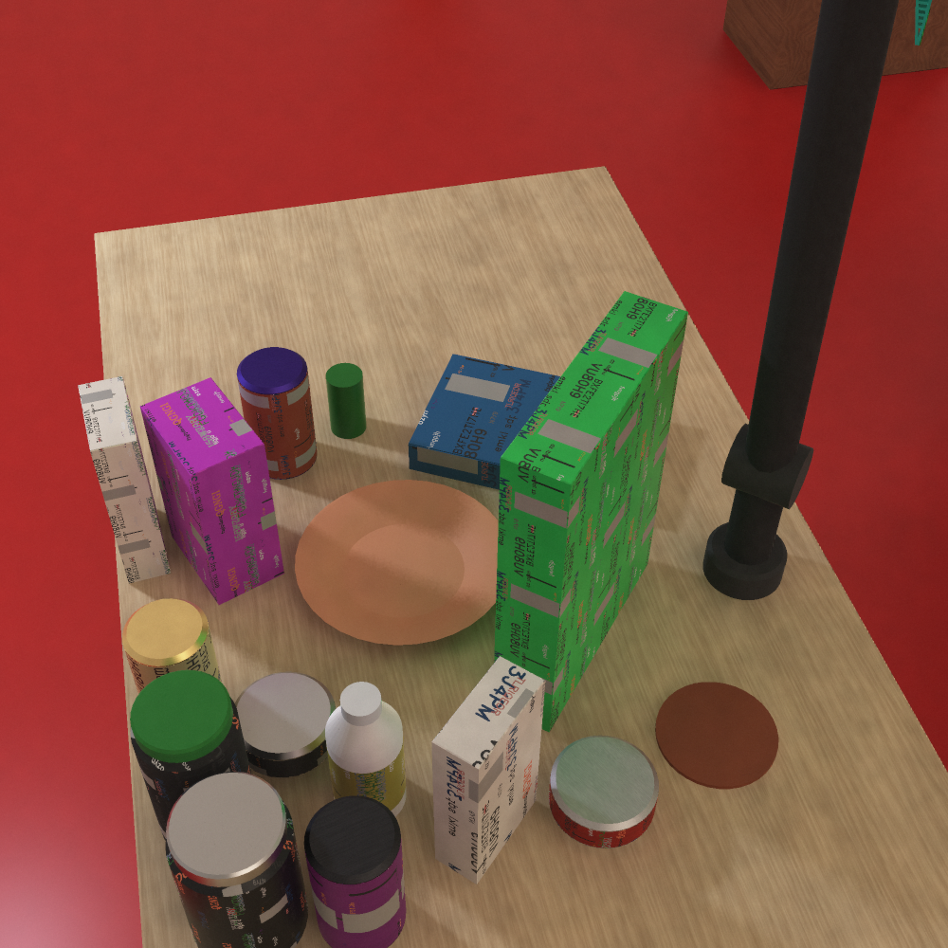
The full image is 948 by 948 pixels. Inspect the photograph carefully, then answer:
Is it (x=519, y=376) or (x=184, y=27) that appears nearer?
(x=519, y=376)

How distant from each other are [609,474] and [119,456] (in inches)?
16.34

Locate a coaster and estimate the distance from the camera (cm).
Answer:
(717, 735), 107.6 cm

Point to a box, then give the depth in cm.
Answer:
(486, 768), 88.2 cm

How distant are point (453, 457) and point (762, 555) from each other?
310 mm

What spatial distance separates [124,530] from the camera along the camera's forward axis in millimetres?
1140

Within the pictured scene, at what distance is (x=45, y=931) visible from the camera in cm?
166.8

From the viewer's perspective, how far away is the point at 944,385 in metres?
2.409

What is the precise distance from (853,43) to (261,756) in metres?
0.672

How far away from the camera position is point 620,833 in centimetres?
98.9

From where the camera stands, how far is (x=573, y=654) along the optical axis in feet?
3.464

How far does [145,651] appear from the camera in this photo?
0.986 metres

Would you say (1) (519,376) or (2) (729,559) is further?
(1) (519,376)

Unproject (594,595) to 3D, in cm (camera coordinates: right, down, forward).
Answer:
(9.8, 9.9, 105.1)

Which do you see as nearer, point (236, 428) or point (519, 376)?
point (236, 428)

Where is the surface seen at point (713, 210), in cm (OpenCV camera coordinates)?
(51.7, -56.8, 279.5)

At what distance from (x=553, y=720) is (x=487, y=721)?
19.5 centimetres

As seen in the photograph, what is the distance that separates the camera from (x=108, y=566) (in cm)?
209.2

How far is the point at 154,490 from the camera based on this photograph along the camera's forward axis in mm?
1271
